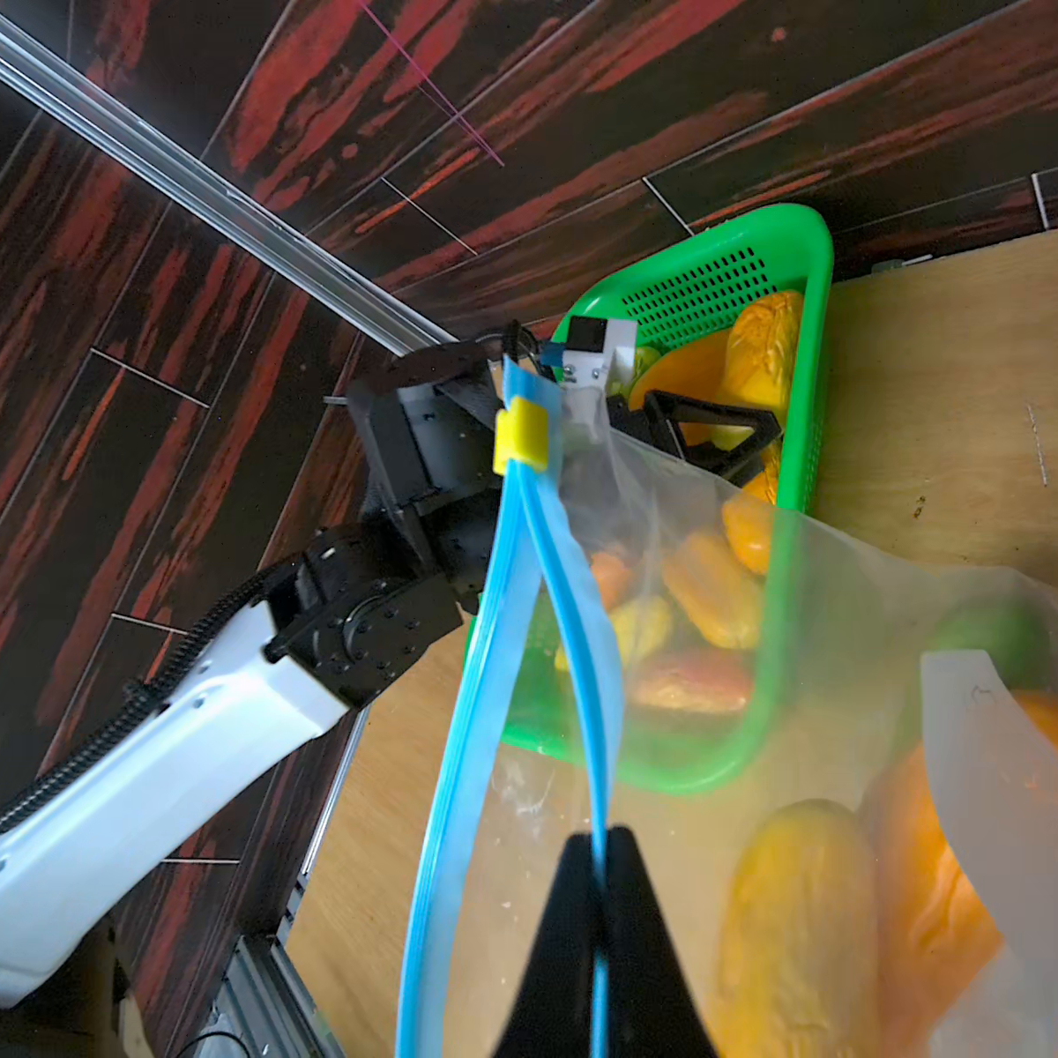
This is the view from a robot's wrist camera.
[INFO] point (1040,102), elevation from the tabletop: 3.5 in
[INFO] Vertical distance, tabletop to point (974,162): 2.5 in
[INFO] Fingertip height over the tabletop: 11.8 in
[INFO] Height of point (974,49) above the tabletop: 5.3 in
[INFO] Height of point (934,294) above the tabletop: 0.0 in
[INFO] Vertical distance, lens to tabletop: 15.0 in
